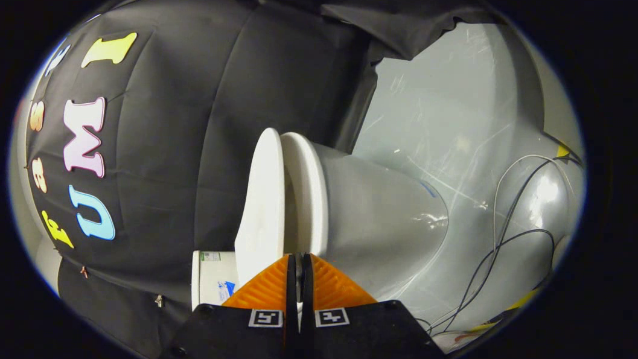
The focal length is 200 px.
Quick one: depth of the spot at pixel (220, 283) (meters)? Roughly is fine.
0.38 m
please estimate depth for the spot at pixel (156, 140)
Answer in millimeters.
507 mm
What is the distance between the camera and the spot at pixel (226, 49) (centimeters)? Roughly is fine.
47 cm
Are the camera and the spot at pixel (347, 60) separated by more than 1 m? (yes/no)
no
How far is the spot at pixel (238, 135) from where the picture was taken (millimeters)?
635 mm
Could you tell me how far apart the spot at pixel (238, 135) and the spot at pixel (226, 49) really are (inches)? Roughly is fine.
15 in
